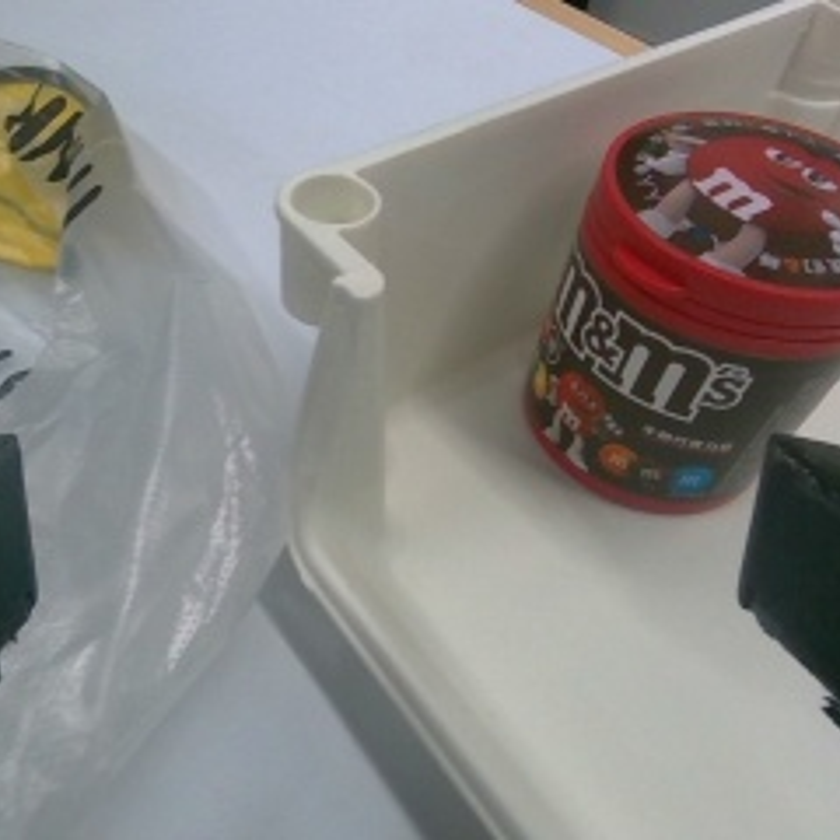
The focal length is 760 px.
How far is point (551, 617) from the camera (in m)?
0.175
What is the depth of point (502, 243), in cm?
18.9
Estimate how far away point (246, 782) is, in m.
0.151
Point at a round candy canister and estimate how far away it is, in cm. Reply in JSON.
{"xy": [757, 243], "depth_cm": 14.2}
